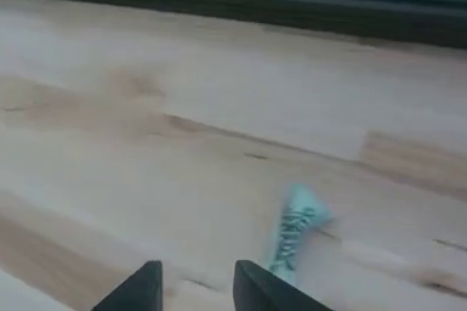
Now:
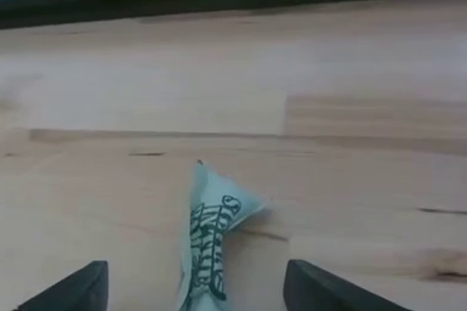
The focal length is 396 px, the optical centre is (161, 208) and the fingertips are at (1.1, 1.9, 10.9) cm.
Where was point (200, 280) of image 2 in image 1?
[281, 257]
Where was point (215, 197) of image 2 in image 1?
[300, 206]
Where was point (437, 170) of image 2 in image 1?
[457, 216]
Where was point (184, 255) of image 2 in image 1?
[274, 239]
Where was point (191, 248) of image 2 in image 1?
[278, 235]
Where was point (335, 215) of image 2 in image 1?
[377, 232]
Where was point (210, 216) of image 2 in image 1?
[294, 219]
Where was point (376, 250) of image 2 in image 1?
[397, 261]
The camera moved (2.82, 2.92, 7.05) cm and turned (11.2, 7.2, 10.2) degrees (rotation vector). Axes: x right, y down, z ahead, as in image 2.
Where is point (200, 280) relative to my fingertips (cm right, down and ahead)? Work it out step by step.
In image 1: (281, 257)
Lens distortion: small
With the camera's turn undone = (281, 257) rotated by (-11.2, -7.2, -10.2) degrees = (246, 317)
Shift in x = 246 − 200 = 46 px
Pixels from centre = 246 − 161 = 85 px
Depth = (focal length × move right − pixels from centre × move ahead) / shift = (396 × 2.82 − 85 × 7.05) / 46 = (1116.72 − 599.25) / 46 = 517.47 / 46 = 11.2 cm
Right of the camera = (x − centre x) × depth / focal length = (200 − 161) × 11.2 / 396 = 1.1 cm
Down from the camera = (y − centre y) × depth / focal length = (280 − 208) × 11.2 / 396 = 2.0 cm
Offset = (right, down, depth) − fingertips = (1.1, 2.0, 11.2) − (1.1, 1.9, 10.9) = (0.0, 0.1, 0.3) cm
If I closed now, would that point be between the fingertips? yes
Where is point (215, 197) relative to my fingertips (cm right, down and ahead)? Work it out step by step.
In image 1: (300, 206)
Lens distortion: small
With the camera's turn undone = (300, 206) rotated by (-11.2, -7.2, -10.2) degrees = (252, 263)
Shift in y = 263 − 197 = 66 px
Pixels from centre = 263 − 208 = 55 px
Depth = (focal length × move down − pixels from centre × move ahead) / shift = (396 × 2.92 − 55 × 7.05) / 66 = (1156.32 − 387.75) / 66 = 768.57 / 66 = 11.6 cm
Right of the camera = (x − centre x) × depth / focal length = (215 − 161) × 11.6 / 396 = 1.6 cm
Down from the camera = (y − centre y) × depth / focal length = (197 − 208) × 11.6 / 396 = -0.3 cm
Offset = (right, down, depth) − fingertips = (1.6, -0.3, 11.6) − (1.1, 1.9, 10.9) = (0.5, -2.2, 0.7) cm
If I closed now, would that point be between the fingertips? maybe
